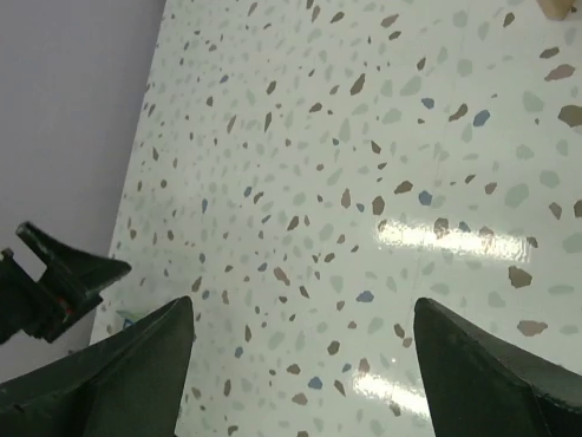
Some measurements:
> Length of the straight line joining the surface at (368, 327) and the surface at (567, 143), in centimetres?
~22.3cm
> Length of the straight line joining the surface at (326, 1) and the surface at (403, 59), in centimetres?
~15.4cm
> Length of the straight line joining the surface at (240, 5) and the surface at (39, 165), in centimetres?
~41.5cm
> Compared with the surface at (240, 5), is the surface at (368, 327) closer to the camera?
yes
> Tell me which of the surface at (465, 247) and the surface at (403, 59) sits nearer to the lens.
the surface at (465, 247)
